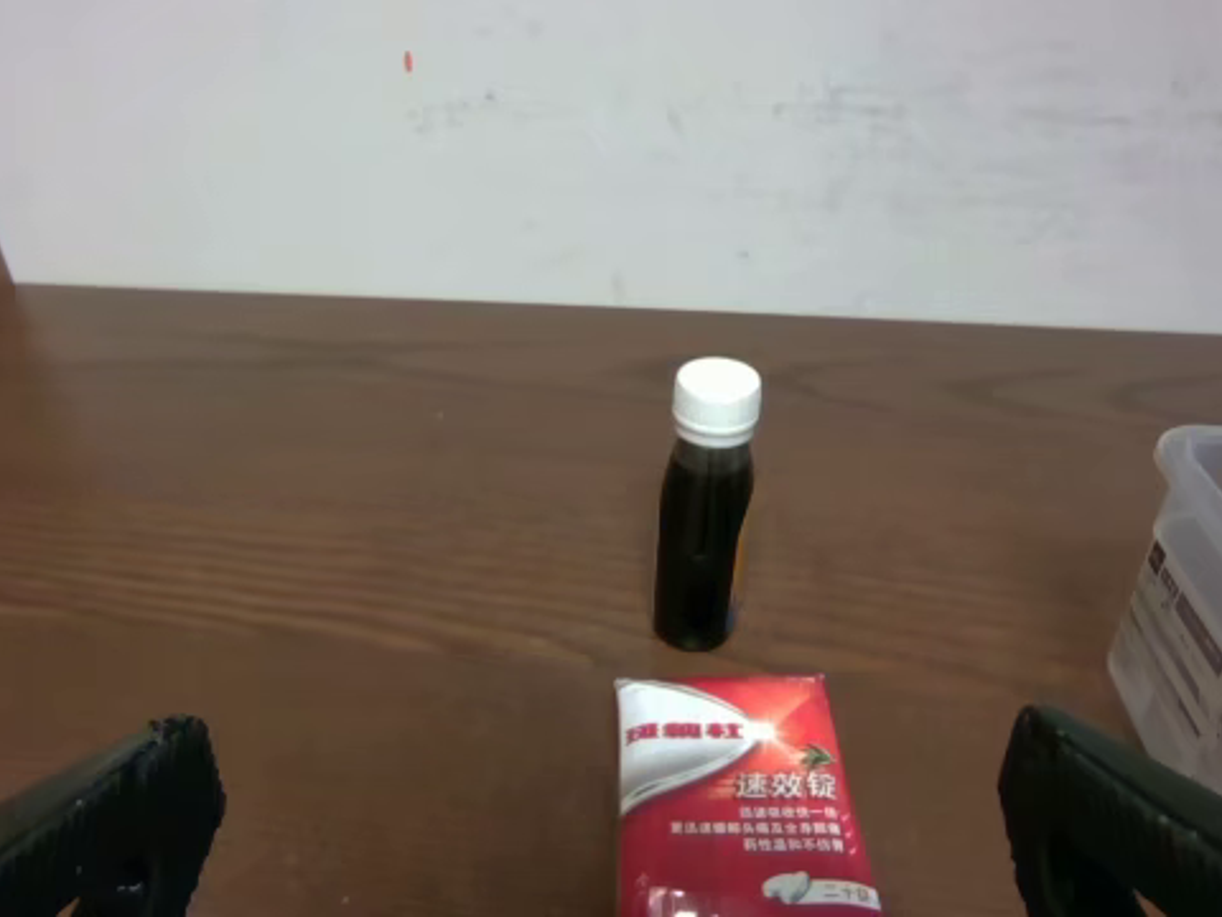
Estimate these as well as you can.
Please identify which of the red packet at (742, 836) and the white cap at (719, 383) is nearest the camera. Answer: the red packet
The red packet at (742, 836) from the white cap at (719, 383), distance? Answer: 14.0 centimetres
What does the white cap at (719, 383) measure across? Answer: 2.9 centimetres
